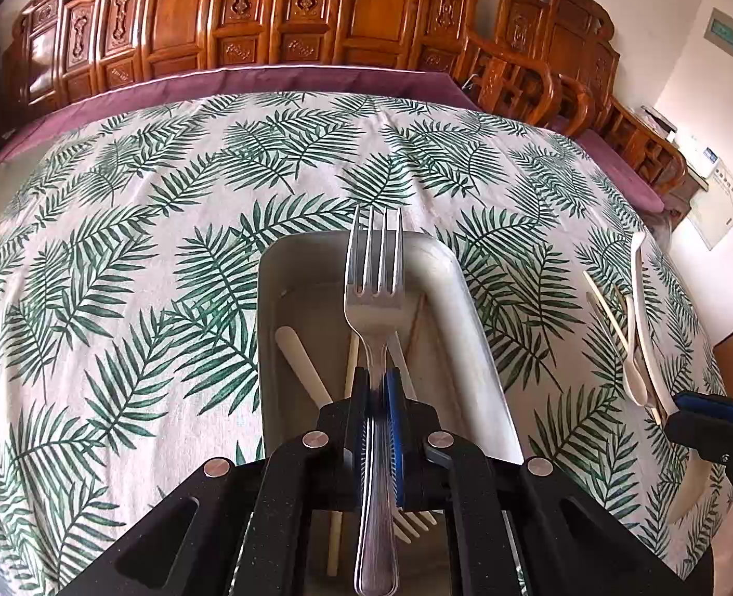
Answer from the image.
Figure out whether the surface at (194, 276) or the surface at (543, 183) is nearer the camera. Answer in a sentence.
It looks like the surface at (194, 276) is nearer.
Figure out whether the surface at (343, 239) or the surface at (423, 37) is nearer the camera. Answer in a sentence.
It looks like the surface at (343, 239) is nearer.
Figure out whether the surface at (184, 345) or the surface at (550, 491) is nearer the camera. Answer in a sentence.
It looks like the surface at (550, 491) is nearer.
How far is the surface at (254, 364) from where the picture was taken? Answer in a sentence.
I'd estimate 0.196 m.
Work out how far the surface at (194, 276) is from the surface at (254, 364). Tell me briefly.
Roughly 0.090 m in a straight line.
